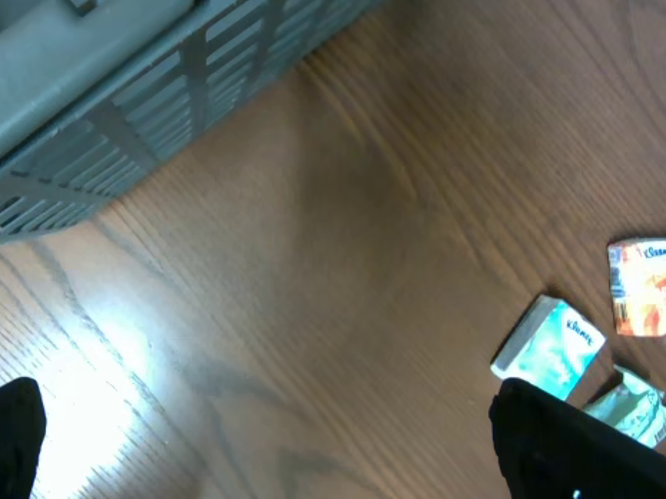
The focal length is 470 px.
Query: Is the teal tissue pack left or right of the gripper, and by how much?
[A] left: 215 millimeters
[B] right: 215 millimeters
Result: [B] right: 215 millimeters
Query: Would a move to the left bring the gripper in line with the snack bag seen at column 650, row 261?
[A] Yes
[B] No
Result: [B] No
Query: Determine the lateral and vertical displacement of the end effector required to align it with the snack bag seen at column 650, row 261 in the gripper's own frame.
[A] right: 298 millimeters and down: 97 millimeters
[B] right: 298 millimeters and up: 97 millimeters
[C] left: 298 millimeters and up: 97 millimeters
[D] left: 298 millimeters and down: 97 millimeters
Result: [A] right: 298 millimeters and down: 97 millimeters
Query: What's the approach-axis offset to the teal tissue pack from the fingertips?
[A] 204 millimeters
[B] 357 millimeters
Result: [A] 204 millimeters
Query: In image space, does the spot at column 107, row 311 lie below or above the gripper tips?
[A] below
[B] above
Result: [B] above
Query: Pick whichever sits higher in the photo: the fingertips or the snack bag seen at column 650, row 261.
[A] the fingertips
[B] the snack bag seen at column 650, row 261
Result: [B] the snack bag seen at column 650, row 261
